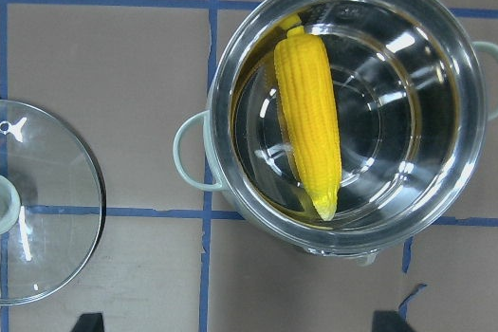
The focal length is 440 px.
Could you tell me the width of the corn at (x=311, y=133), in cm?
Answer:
5.2 centimetres
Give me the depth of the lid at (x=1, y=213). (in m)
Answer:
0.473 metres
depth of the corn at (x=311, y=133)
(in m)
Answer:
0.419 metres
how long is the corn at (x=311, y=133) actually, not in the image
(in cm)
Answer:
18.7 centimetres
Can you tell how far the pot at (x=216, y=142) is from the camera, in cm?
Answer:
38.2 centimetres
